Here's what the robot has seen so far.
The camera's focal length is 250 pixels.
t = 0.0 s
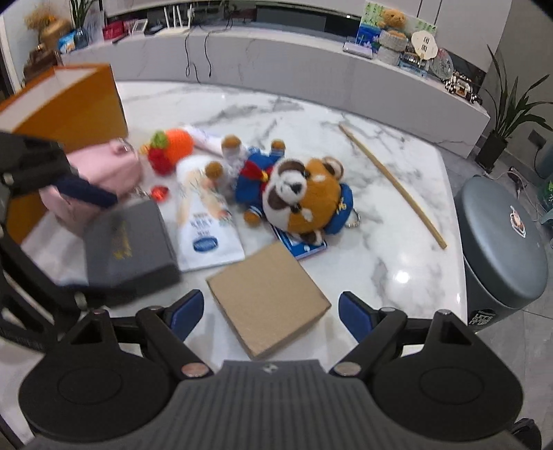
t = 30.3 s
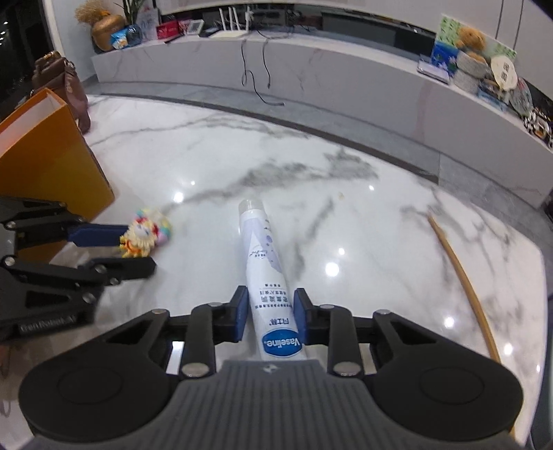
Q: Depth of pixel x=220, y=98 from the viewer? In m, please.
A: 1.212
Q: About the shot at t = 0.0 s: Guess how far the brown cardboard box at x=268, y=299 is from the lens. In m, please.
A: 0.154
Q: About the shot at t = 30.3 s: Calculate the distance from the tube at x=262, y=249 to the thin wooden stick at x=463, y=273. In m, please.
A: 0.166
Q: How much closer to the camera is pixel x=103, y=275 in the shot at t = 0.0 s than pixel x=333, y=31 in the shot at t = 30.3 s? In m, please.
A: 0.846
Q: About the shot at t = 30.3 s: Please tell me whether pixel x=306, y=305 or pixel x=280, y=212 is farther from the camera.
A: pixel x=280, y=212
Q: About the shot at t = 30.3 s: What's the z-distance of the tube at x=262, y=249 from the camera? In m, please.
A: 0.151
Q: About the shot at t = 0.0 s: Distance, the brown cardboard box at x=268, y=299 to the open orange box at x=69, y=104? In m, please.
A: 0.293
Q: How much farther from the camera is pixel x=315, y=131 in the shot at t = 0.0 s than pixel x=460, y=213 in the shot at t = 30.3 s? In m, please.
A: 0.126
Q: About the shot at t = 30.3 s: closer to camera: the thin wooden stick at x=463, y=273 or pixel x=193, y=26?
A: thin wooden stick at x=463, y=273
